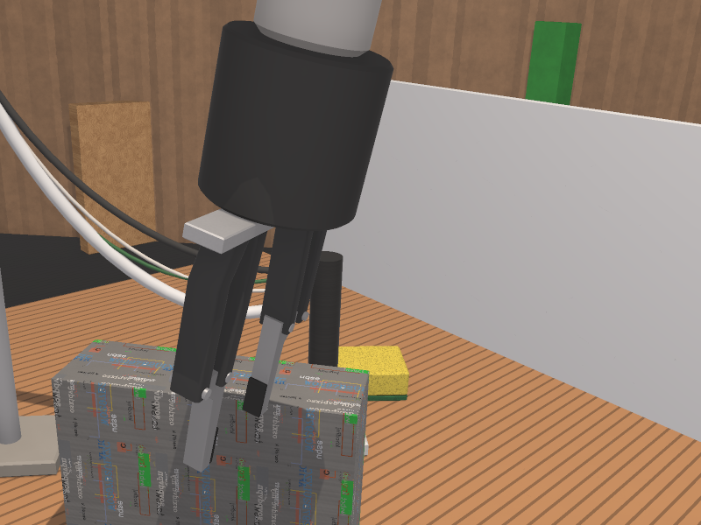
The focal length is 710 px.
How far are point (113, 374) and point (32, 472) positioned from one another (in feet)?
0.699

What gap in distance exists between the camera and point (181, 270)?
1.099 m

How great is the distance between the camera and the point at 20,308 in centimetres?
94.1

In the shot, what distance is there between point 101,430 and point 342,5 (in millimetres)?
347

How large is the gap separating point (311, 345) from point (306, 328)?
27.8 centimetres

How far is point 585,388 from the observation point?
0.925 meters

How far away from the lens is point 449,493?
2.044 ft

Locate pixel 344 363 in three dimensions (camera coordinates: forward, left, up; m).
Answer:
(0.767, 0.006, -0.109)

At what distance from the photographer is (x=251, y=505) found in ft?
1.553

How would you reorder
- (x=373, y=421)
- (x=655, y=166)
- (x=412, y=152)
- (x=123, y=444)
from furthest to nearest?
(x=412, y=152) > (x=655, y=166) > (x=373, y=421) > (x=123, y=444)

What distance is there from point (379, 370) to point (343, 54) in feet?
1.782

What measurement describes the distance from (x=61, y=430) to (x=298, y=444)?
16.1cm

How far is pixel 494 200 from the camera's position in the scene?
969 millimetres

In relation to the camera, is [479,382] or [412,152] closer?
[479,382]

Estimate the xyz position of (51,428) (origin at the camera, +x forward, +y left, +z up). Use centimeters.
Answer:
(66.0, 27.7, -15.4)

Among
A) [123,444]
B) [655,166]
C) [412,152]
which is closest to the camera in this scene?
[123,444]

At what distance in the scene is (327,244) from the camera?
1242mm

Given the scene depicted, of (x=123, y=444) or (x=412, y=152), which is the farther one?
(x=412, y=152)

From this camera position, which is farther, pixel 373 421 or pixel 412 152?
pixel 412 152

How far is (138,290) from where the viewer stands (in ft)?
3.332

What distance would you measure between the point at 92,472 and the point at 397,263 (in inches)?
27.72

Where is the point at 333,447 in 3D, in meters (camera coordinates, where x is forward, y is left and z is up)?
(0.449, 0.011, -0.117)

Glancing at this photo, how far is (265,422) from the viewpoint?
45.0 cm
